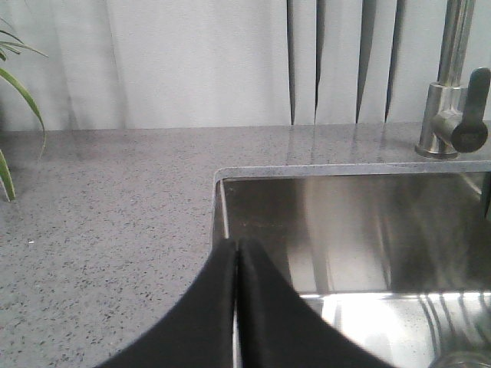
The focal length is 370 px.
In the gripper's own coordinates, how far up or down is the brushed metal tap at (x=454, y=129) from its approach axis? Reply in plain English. Move 1.9 inches down.
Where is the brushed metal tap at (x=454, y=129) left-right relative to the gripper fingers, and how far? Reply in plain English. Close to 10.2 inches right.
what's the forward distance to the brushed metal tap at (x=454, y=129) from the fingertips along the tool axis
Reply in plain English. Roughly 12.5 inches ahead of the tips.
